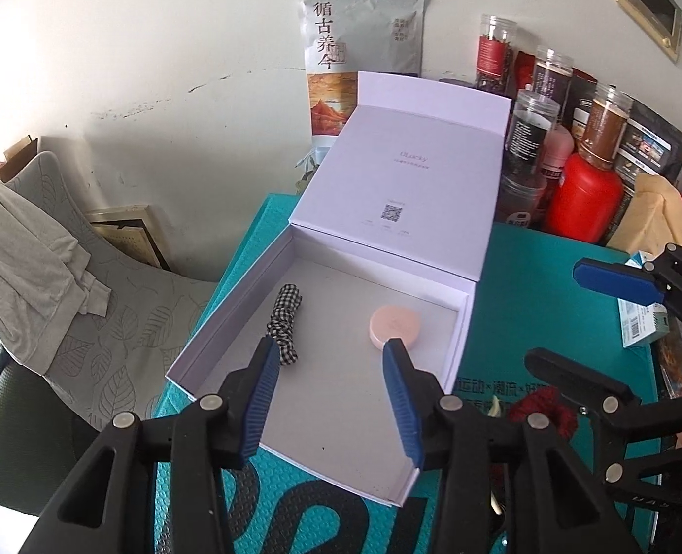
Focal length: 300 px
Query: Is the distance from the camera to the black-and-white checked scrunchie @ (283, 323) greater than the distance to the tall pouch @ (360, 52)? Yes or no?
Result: no
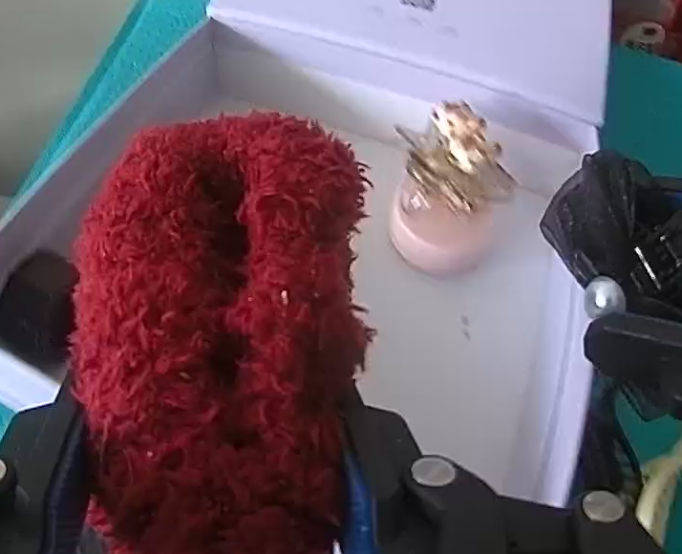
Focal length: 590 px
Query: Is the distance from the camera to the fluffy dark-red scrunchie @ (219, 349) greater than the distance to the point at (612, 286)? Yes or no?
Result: no
